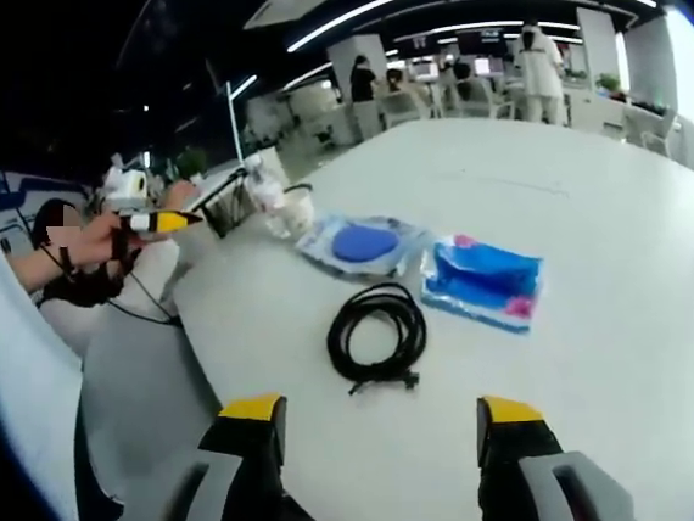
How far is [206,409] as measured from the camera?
267 mm

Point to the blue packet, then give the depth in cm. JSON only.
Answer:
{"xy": [485, 284], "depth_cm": 24.7}

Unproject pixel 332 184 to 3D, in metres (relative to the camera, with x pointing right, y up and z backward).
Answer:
(-0.039, 0.201, -0.661)

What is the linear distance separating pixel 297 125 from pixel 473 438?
5.262 meters

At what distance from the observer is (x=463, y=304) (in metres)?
0.245

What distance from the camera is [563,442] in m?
0.106

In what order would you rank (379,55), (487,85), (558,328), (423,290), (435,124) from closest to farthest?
1. (558,328)
2. (423,290)
3. (435,124)
4. (487,85)
5. (379,55)

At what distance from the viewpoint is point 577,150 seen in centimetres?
44.1

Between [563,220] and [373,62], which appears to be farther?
[373,62]

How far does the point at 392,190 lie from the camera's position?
514 mm

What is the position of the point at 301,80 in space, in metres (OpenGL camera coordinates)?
(-0.959, 3.417, -3.994)

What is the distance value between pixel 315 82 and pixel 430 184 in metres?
4.771

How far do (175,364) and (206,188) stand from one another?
475 millimetres

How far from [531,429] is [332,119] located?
14.804 ft

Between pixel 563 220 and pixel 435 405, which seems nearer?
pixel 435 405

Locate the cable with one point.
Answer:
(376, 336)

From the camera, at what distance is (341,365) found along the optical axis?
0.240m

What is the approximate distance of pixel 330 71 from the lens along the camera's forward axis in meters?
3.790

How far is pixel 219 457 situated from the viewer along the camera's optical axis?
0.057 metres
